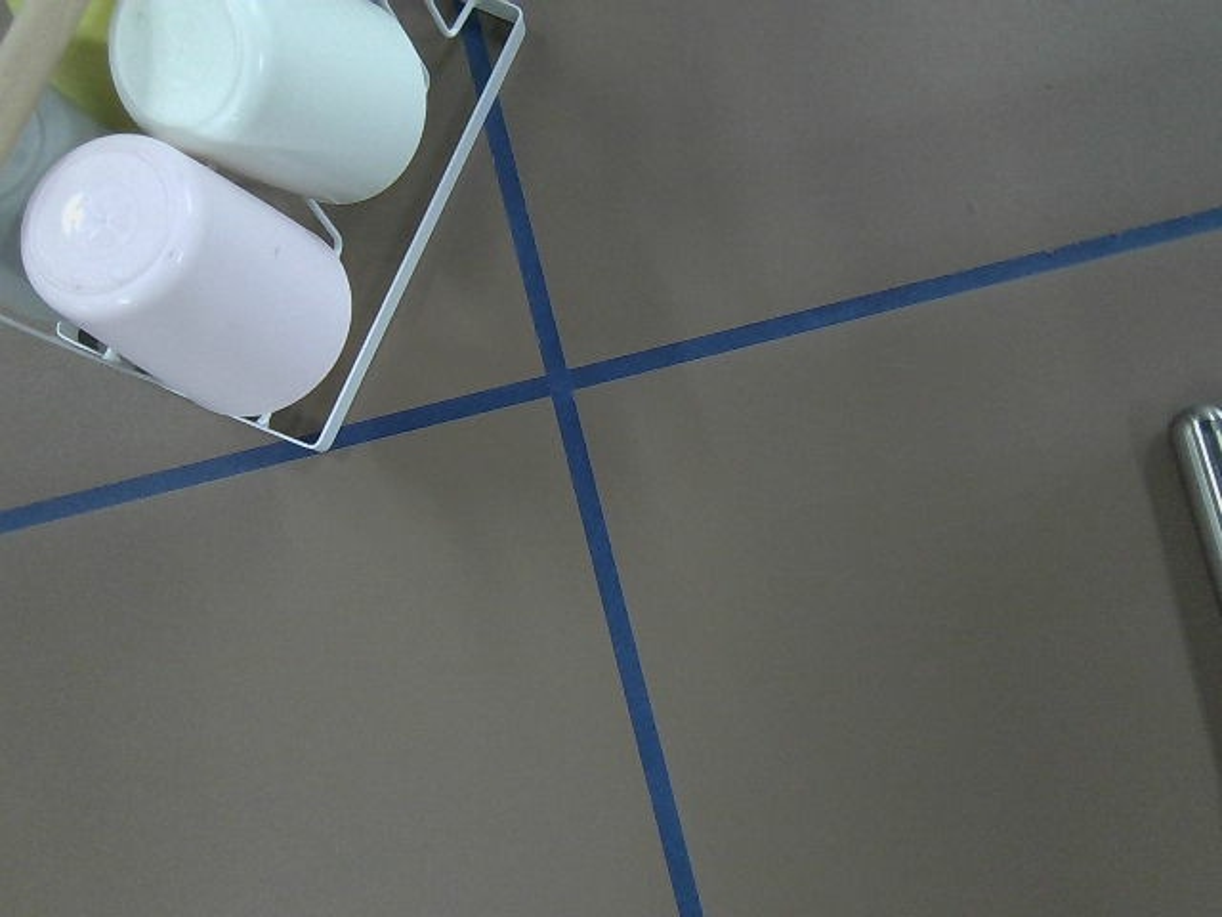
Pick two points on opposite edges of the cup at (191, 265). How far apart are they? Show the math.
True size ≈ 6.3 cm
Endpoints: (129, 360), (242, 190)
Apparent size = √((242 − 129)² + (360 − 190)²) = 204 px
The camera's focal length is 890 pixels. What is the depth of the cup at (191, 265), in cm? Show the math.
Depth = focal length × true size ÷ apparent size = 890 × 6.3 ÷ 204 = 27.5 cm
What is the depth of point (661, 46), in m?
0.42
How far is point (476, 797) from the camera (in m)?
0.39
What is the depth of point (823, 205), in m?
0.41
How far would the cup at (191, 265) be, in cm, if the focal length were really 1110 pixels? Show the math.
Depth = focal length × true size ÷ apparent size = 1110 × 6.3 ÷ 204 = 34.3 cm
